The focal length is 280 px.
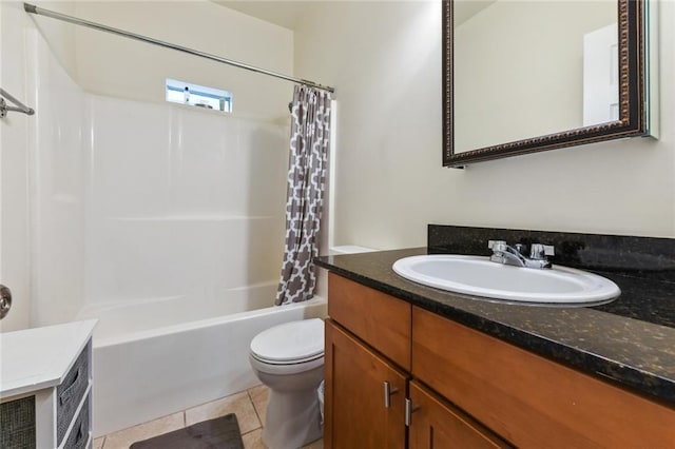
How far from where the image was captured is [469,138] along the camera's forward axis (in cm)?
114

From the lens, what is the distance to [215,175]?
2369mm

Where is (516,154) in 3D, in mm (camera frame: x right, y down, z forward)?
(612, -240, 975)

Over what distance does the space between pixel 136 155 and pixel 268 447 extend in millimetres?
2064

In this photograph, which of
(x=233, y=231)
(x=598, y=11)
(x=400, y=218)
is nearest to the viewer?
(x=598, y=11)

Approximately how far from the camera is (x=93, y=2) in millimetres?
2000

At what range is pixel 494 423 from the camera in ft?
1.61

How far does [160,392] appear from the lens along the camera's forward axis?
143 cm

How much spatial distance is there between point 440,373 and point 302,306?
4.44ft

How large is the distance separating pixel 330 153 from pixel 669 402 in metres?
1.91

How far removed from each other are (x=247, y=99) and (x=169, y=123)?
70 cm

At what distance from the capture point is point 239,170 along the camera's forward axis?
2475 millimetres

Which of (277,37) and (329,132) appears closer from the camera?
(329,132)

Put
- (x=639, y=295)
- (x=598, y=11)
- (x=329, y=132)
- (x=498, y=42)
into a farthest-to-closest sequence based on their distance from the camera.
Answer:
(x=329, y=132)
(x=498, y=42)
(x=598, y=11)
(x=639, y=295)

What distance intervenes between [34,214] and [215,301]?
1324 mm

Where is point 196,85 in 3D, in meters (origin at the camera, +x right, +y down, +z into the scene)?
(-1.17, -1.15, 2.37)

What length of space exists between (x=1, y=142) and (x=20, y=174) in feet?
0.61

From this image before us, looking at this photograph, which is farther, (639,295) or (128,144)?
(128,144)

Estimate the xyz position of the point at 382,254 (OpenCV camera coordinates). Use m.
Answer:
(0.18, 0.12, 1.11)

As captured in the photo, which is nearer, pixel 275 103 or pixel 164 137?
pixel 164 137

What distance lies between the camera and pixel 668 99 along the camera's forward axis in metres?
0.71

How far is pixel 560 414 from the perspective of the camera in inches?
16.1

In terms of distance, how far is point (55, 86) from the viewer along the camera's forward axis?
148 centimetres
